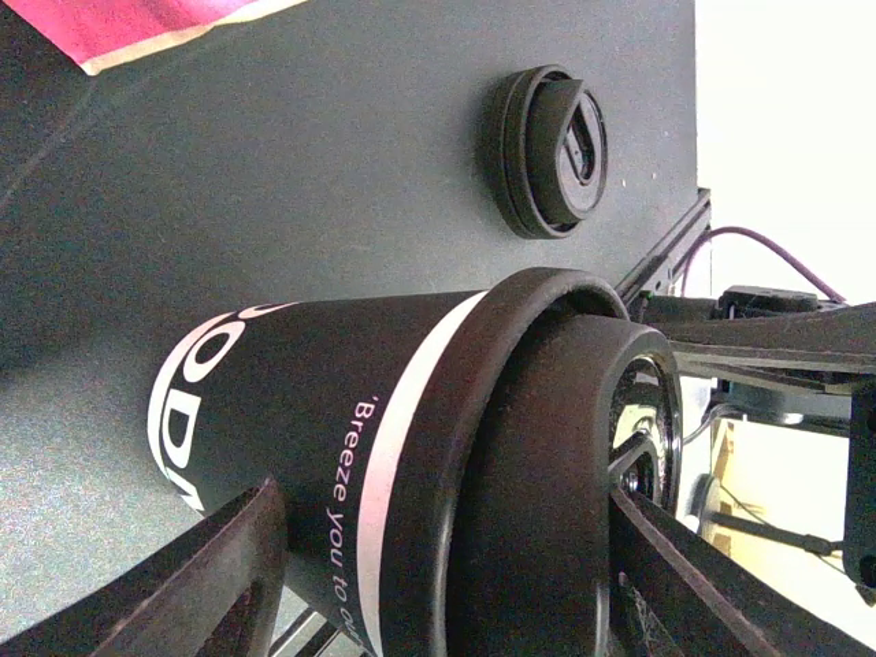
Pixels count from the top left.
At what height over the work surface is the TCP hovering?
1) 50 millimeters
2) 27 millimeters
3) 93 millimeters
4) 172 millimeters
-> 3) 93 millimeters
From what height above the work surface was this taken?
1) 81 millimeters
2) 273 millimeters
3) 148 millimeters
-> 3) 148 millimeters
